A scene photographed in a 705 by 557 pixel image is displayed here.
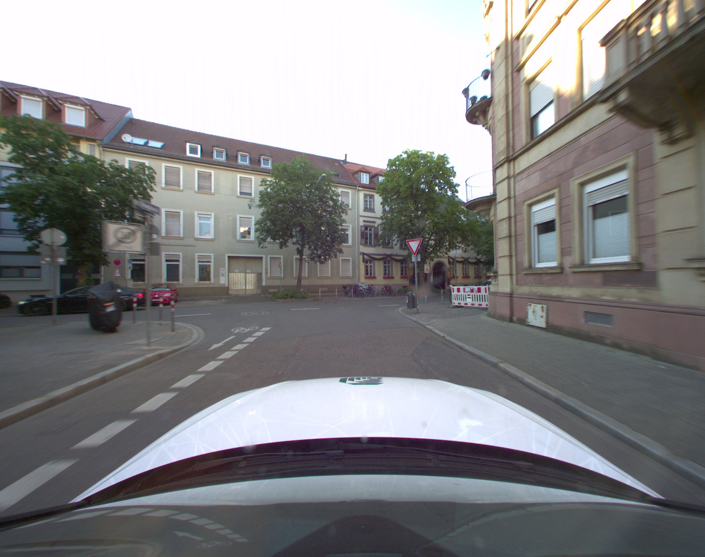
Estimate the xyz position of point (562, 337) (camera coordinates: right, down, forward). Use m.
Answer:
(4.72, 1.39, 6.08)

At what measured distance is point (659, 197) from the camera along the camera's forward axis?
4.39 meters

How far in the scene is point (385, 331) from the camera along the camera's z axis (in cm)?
773

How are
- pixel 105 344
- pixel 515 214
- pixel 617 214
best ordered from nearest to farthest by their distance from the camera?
pixel 617 214 → pixel 105 344 → pixel 515 214

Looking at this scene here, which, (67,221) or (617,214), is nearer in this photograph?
(617,214)

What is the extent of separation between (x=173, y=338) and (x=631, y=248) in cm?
1082

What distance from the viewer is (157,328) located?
8683 millimetres

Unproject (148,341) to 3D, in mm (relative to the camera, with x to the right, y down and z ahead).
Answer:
(-5348, 1635, 6764)

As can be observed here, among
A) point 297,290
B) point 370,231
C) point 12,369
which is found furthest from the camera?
point 370,231

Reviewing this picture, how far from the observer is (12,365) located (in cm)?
466

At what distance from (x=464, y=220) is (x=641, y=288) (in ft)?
70.8

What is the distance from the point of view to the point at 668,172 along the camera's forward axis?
426cm

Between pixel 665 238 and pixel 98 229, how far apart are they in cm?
2545

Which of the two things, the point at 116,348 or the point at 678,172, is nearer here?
the point at 678,172

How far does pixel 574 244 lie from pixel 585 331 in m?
1.98

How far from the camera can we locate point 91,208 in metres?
14.7

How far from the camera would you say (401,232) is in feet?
93.3

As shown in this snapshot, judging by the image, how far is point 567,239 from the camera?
640cm

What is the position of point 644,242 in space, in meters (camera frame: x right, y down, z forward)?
(5.17, -0.61, 4.76)

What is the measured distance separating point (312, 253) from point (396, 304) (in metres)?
10.6

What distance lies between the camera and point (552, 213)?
23.0ft

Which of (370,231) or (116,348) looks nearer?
(116,348)

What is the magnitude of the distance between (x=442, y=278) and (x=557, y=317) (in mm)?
30592
